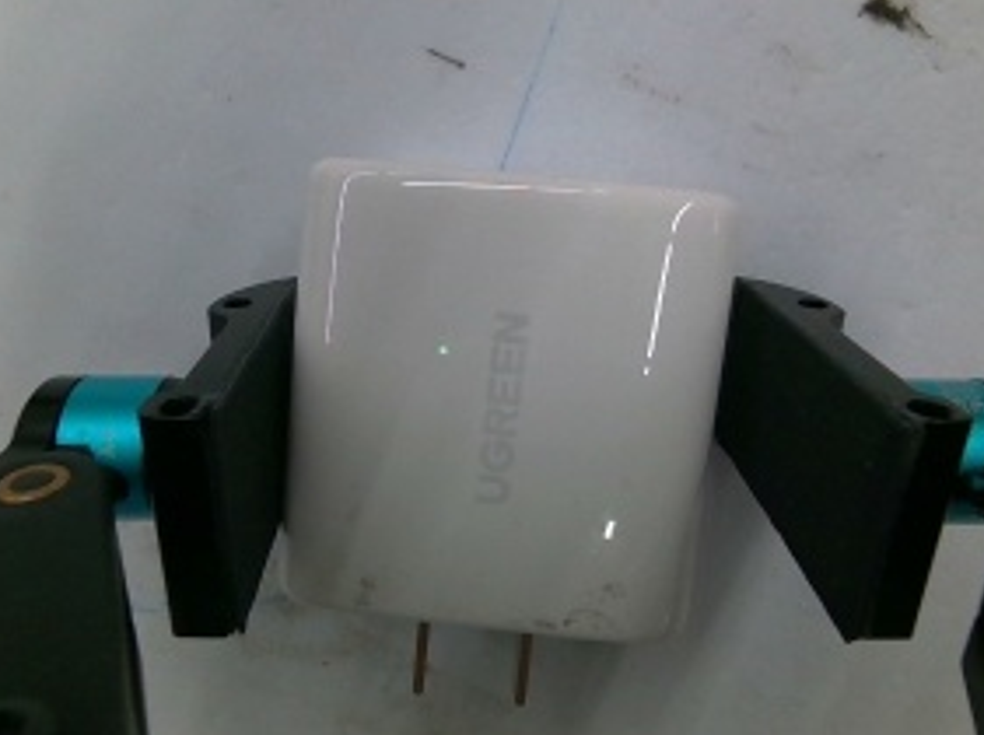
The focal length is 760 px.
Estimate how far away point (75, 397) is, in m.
0.078
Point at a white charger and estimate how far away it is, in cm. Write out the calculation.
Position in the image: (516, 299)
Endpoints: (483, 625), (525, 179)
Apparent size = √((525 - 483)² + (625 - 179)²) = 448 px
Real size ≈ 4.8 cm
Distance = focal length × real size / apparent size = 760 × 4.8 / 448 = 8.1 cm
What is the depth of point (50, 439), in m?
0.075
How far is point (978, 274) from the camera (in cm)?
10.1
